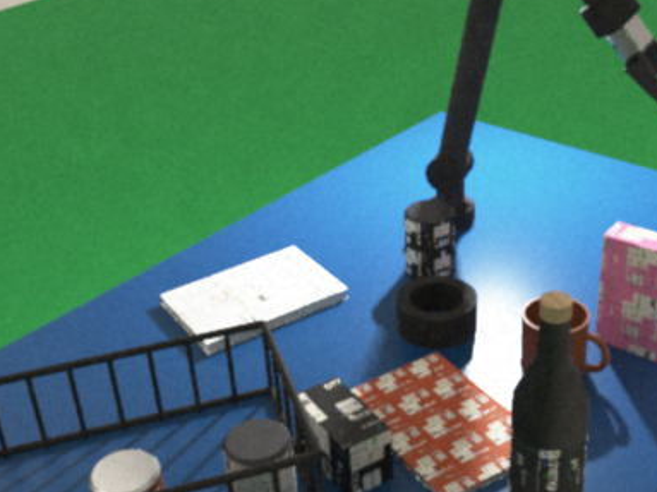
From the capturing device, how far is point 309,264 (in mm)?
1573

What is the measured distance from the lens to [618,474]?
3.806ft

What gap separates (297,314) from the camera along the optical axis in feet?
4.850

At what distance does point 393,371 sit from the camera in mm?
1338

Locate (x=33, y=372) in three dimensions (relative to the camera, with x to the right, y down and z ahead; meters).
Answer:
(-0.348, 0.150, 1.213)

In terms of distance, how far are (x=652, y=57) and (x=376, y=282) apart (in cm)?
51.8

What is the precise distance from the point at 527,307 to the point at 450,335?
0.117m

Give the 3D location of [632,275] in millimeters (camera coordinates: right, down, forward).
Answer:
(390, 38, 1300)

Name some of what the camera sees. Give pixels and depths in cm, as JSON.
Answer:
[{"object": "book", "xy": [441, 426], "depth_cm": 123.7}, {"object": "can", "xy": [259, 487], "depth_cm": 107.7}]

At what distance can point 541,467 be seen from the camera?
0.997 meters

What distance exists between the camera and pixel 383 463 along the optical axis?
116.0cm

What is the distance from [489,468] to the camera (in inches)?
45.92

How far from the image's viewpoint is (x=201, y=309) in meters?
1.486
